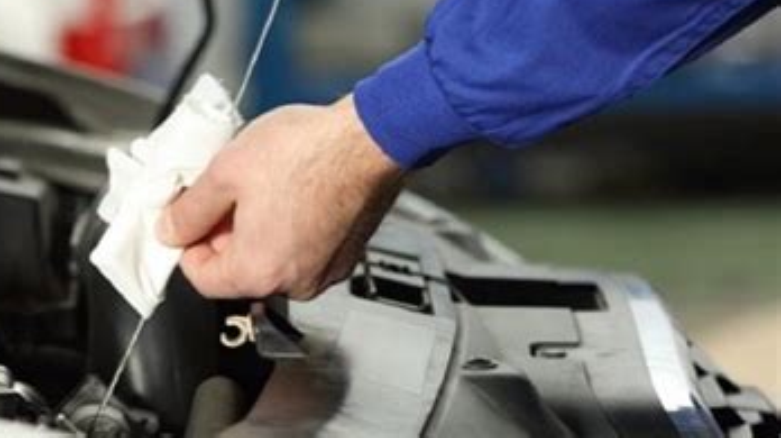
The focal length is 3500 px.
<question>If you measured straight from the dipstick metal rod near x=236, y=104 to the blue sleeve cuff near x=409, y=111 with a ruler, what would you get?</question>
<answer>About 0.6 ft apart.</answer>
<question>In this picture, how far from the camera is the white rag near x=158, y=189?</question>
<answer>8.1 ft, roughly.</answer>
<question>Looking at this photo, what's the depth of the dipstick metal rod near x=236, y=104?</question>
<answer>Roughly 8.4 ft from the viewpoint.</answer>
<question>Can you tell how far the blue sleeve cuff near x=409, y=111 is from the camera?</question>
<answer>Roughly 7.9 ft.</answer>
